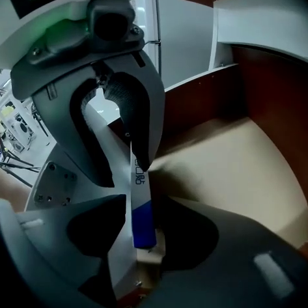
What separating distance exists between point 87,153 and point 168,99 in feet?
0.518

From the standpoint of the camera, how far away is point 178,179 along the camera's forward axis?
0.172m

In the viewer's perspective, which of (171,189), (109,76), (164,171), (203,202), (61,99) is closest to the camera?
(61,99)

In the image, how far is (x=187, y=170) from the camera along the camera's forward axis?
17.3cm

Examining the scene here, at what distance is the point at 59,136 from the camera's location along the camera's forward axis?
0.063 m

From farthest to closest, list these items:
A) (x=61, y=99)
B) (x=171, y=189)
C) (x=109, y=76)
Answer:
(x=171, y=189) > (x=109, y=76) > (x=61, y=99)

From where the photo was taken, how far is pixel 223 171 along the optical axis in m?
0.142

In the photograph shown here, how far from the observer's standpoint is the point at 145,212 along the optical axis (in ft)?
0.260

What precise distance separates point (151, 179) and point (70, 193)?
0.148 metres

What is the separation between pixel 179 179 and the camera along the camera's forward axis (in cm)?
17.1

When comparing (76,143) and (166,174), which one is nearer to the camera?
(76,143)

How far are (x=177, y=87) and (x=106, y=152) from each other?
167 mm

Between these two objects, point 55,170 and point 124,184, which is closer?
point 55,170

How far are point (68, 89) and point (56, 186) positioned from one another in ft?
0.294

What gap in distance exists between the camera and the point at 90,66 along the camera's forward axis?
0.195ft

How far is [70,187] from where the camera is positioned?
7.8 cm

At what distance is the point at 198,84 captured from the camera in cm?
14.3

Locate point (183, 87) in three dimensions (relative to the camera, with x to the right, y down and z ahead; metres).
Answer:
(0.053, -0.114, 0.146)

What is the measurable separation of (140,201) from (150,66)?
5.76 inches

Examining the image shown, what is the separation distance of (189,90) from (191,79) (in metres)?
0.021

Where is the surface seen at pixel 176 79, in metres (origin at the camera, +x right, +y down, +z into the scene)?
(0.129, -0.399, 0.450)

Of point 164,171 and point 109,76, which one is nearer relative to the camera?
point 109,76

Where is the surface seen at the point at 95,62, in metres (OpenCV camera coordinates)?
(-0.054, -0.087, 0.062)
